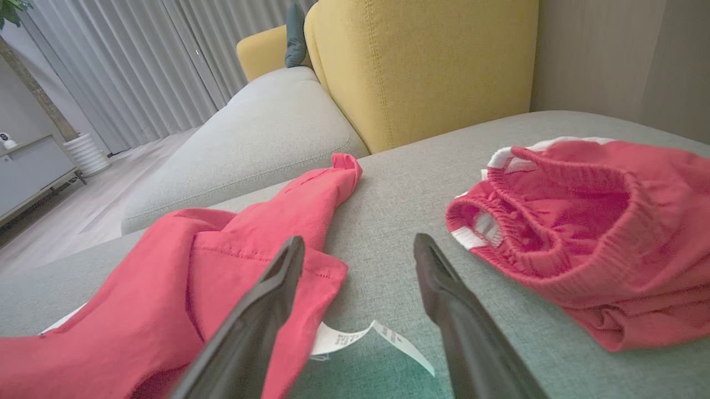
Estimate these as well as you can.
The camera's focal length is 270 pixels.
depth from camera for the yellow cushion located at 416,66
43.5 cm
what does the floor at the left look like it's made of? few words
light wood or wood-look planks
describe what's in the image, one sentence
Two gripper fingers reach over a grey sofa with crumpled red clothing on both sides, with a yellow backrest, grey curtains and a potted plant behind.
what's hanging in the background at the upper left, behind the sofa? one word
curtains
